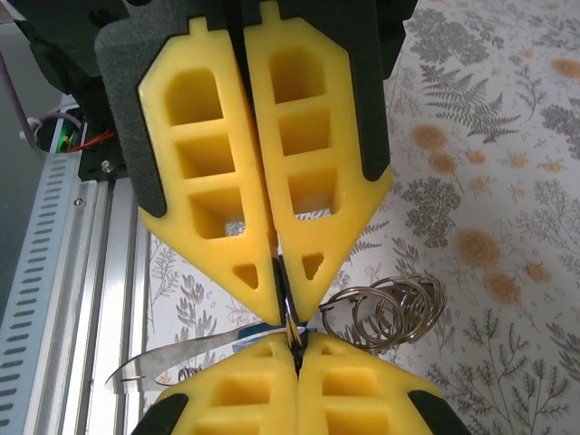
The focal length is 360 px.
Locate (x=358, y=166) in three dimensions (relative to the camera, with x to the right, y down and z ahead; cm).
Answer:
(1.4, -1.1, 7.4)

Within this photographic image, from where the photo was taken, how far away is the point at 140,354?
0.939 ft

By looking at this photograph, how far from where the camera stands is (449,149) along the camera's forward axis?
0.400m

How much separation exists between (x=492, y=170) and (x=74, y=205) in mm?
455

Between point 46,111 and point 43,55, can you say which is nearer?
point 43,55

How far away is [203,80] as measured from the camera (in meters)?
0.074

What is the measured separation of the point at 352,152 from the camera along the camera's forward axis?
74 millimetres

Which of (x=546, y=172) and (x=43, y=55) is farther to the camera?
(x=546, y=172)

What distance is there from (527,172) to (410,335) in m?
0.234

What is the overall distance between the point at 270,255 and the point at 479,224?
0.328 m

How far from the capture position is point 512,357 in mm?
279

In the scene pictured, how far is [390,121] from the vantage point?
0.428 metres

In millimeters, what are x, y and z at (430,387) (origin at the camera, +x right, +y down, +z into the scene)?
(25, 31, 64)

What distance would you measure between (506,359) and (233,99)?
308 mm

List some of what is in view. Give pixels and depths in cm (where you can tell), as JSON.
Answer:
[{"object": "key", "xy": [293, 336], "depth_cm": 8.3}, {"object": "keyring", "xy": [391, 308]}]

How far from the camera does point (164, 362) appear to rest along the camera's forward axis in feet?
0.935

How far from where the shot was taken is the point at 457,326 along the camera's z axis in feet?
0.966

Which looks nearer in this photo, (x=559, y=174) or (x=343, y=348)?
(x=343, y=348)
